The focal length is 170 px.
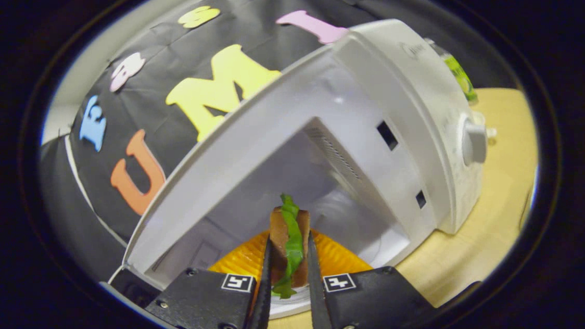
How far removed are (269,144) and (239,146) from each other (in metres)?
0.017

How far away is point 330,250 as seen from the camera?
0.334 feet

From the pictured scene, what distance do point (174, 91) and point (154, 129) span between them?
16.5 centimetres

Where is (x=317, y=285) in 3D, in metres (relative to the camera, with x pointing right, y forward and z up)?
(0.014, 0.063, -0.070)

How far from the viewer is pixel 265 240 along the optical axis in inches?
4.64

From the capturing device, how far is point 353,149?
99 millimetres

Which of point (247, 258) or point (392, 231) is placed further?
point (392, 231)

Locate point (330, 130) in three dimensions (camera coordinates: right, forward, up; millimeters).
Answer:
(22, 95, 23)

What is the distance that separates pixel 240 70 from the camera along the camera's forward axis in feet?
1.447

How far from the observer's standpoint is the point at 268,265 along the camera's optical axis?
0.276ft

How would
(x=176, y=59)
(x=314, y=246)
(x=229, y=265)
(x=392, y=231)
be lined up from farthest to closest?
1. (x=176, y=59)
2. (x=392, y=231)
3. (x=314, y=246)
4. (x=229, y=265)

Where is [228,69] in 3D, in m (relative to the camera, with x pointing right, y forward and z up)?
(-0.208, 0.436, 0.360)

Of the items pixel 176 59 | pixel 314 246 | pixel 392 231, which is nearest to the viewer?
pixel 314 246

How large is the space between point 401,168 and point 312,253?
0.094 m

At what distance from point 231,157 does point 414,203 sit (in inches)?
6.03

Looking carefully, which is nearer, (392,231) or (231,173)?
(231,173)

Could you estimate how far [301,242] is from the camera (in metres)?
0.106

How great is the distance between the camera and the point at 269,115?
0.089 metres

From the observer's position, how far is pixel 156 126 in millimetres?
414

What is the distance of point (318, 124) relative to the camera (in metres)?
0.100

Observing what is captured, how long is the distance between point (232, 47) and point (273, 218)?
640 mm

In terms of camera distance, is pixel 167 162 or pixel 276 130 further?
pixel 167 162
